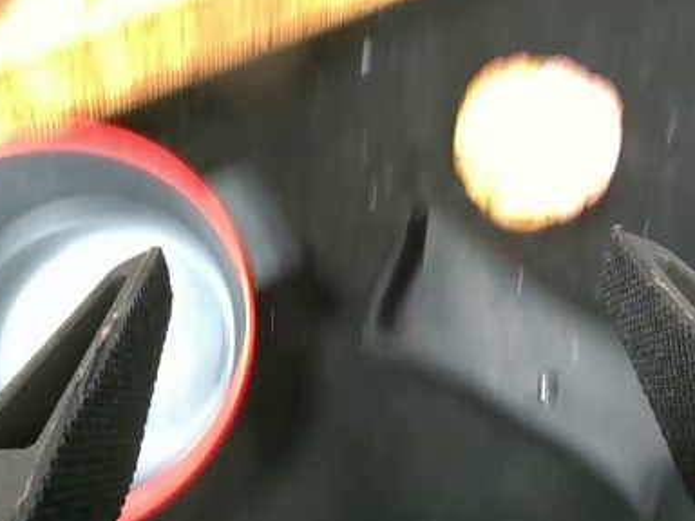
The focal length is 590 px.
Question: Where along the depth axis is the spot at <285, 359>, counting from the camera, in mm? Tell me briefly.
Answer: It's 276 millimeters away.

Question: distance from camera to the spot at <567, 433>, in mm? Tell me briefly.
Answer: It's 261 millimeters away.

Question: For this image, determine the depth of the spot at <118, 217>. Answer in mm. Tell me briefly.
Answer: I'd estimate 277 millimeters.

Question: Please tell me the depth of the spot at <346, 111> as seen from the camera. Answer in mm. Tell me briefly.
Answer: The spot at <346, 111> sits about 311 millimeters away.

